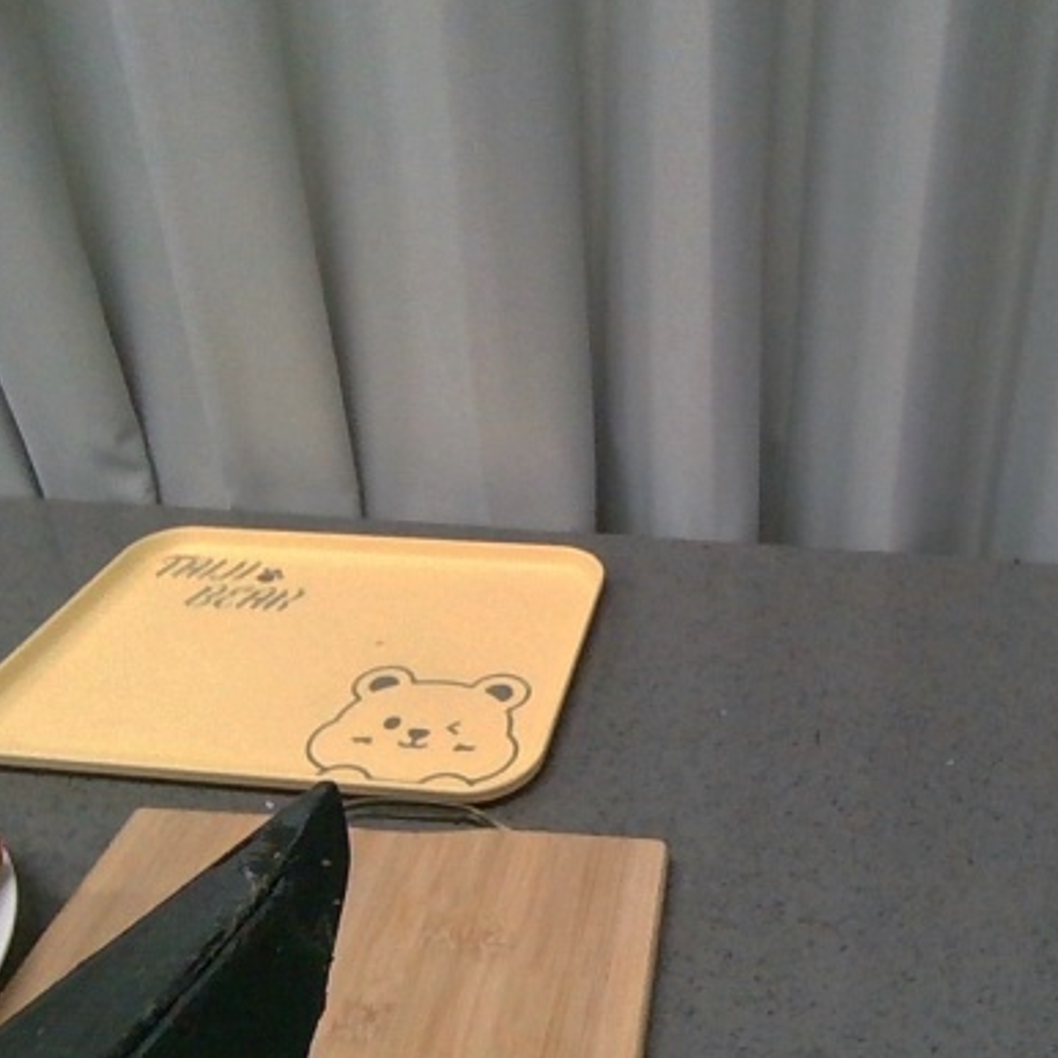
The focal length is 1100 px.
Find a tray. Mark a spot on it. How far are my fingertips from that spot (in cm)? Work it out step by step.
Where the fingertips would meet: at (769, 812), depth ~ 10.0 cm
Tray: at (387, 664), depth ~ 60.6 cm
Forward = object depth - fingertip depth = 60.6 - 10.0 = 50.6 cm
Right of the fingertips ~ -17.2 cm
Down from the fingertips ~ 3.2 cm
Distance = sqrt(forward**2 + right**2 + down**2) = sqrt(50.6**2 + (-17.2)**2 + 3.2**2) = 53.5 cm
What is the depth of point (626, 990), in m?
0.40
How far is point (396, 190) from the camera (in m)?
0.63
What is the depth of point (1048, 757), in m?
0.54
